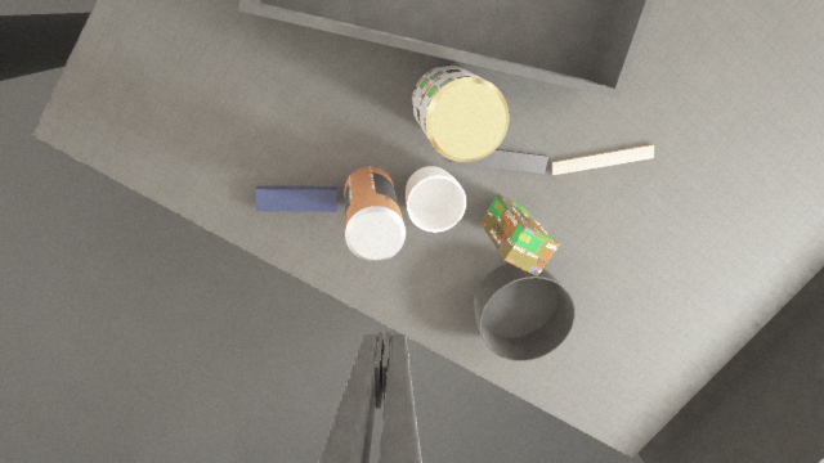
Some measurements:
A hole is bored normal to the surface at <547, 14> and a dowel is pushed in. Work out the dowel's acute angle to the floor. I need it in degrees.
90 deg
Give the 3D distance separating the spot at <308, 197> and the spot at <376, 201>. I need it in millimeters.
128 millimeters
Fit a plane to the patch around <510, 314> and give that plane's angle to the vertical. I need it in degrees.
90 deg
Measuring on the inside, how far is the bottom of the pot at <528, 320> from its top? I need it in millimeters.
44 millimeters
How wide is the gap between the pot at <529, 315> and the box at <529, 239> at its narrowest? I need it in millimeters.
29 millimeters
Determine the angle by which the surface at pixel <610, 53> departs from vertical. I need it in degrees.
0 deg
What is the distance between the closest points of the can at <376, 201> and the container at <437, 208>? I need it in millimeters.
11 millimeters
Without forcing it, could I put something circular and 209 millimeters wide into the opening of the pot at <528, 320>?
No
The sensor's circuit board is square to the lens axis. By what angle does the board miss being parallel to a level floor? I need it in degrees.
23 deg
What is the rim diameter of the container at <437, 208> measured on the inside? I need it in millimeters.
57 millimeters
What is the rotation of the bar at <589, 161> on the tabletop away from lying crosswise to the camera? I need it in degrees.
8 deg
